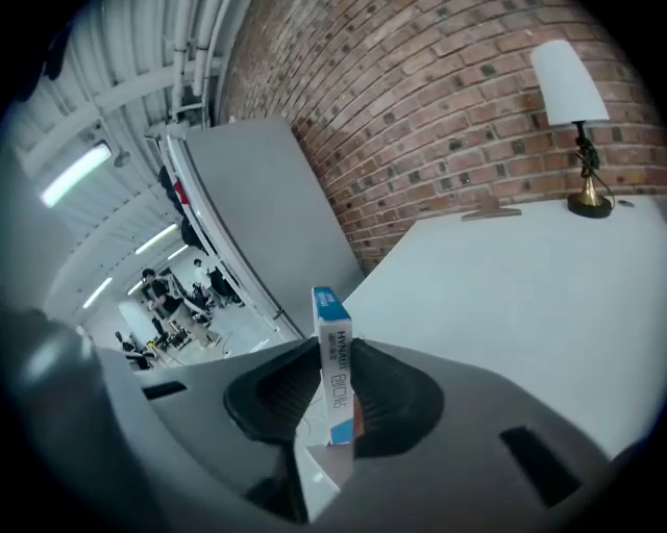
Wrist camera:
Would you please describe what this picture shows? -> A gripper holds a small white and blue box near a white table with a lamp on it, with people in a bright room in the background.
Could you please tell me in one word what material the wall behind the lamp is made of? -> Brick
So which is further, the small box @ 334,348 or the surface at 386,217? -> the surface at 386,217
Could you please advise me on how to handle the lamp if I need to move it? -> Lift it by its base with a steady grip, keeping it upright and minding the cord.
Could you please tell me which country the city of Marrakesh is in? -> Morocco
